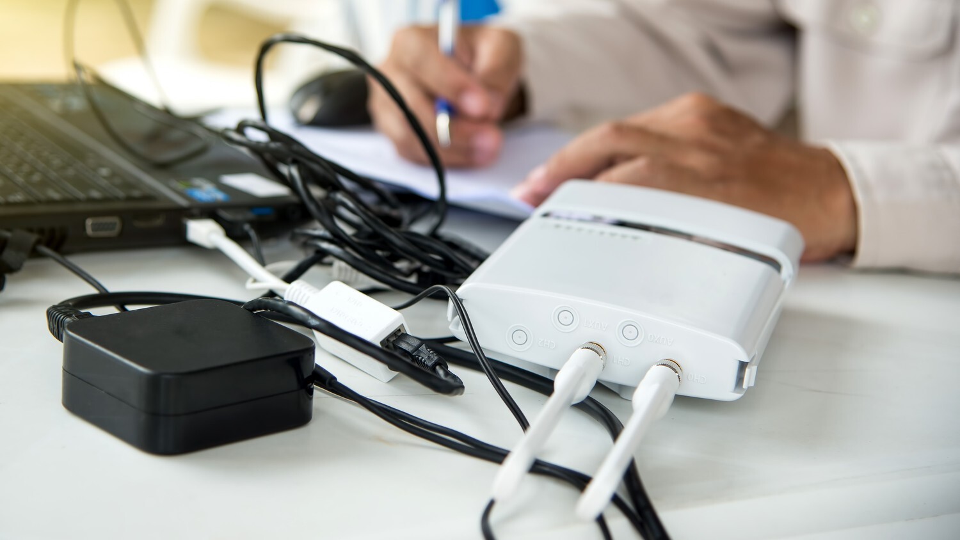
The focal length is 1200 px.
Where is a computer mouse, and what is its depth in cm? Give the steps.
Pixel: (332, 100)
Edges: (290, 107), (367, 94)
Size in the image = √((367 - 290)² + (107 - 94)²) = 78 px
True size ≈ 6.6 cm
Distance = focal length × true size / size in the image = 1200 × 6.6 / 78 = 101.5 cm
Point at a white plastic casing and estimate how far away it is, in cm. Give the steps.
Pixel: (637, 286)
Edges: (464, 284), (787, 286)
Size in the image = √((787 - 464)² + (286 - 284)²) = 323 px
True size ≈ 15.1 cm
Distance = focal length × true size / size in the image = 1200 × 15.1 / 323 = 56.1 cm
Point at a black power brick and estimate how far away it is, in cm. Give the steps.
Pixel: (186, 375)
Edges: (63, 371), (311, 379)
Size in the image = √((311 - 63)² + (379 - 371)²) = 248 px
True size ≈ 10.0 cm
Distance = focal length × true size / size in the image = 1200 × 10.0 / 248 = 48.4 cm
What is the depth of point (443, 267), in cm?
64.6
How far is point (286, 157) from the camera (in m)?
0.660
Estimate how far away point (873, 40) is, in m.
1.031
